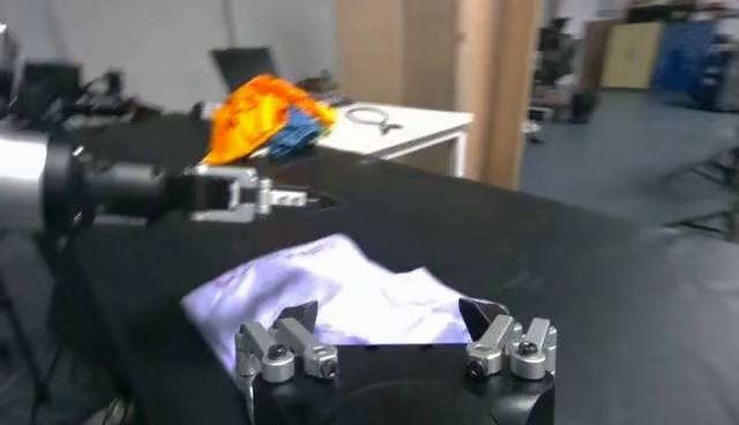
Measured from the camera, the farther of the point at (x=73, y=42) and the point at (x=555, y=203) is the point at (x=73, y=42).
In the depth comparison of the point at (x=589, y=97) and the point at (x=701, y=271), the closer one is the point at (x=701, y=271).
The camera's distance to the point at (x=667, y=373) comes out to 303 millimeters.
Along the camera's viewing axis, the point at (x=460, y=217) is 577 millimeters out.
